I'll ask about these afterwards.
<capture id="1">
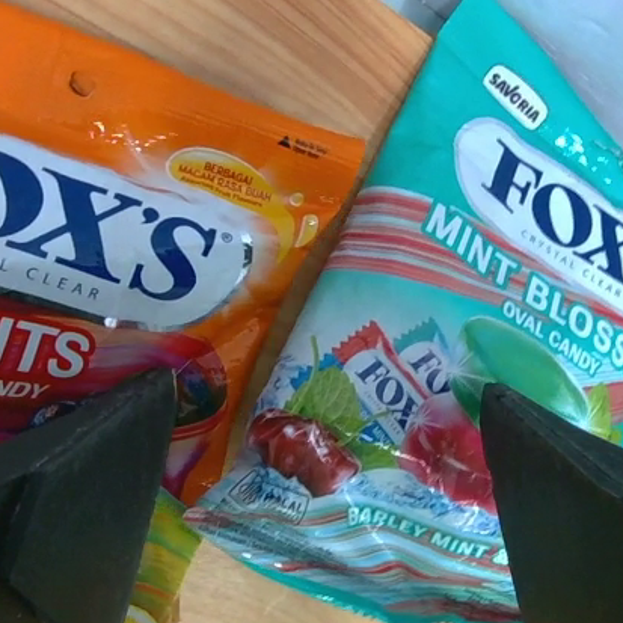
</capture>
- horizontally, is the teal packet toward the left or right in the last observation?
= right
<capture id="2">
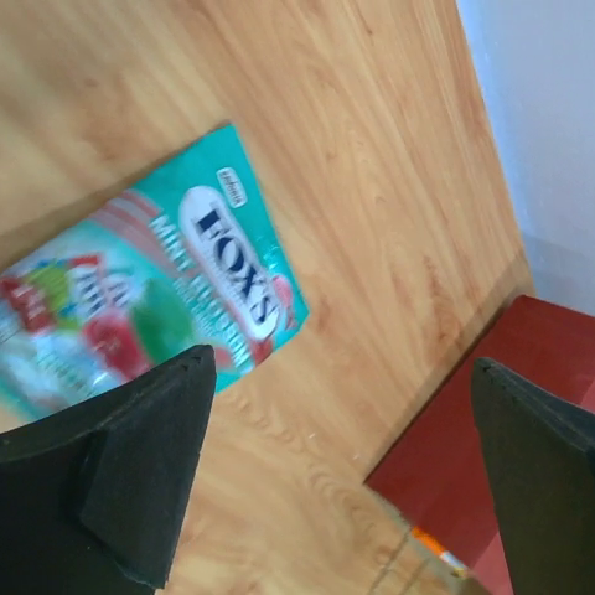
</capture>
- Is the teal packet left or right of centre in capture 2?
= left
